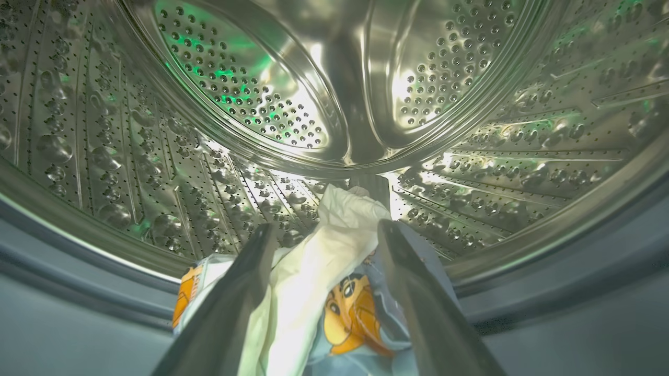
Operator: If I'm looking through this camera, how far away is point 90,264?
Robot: Approximately 15.1 cm.
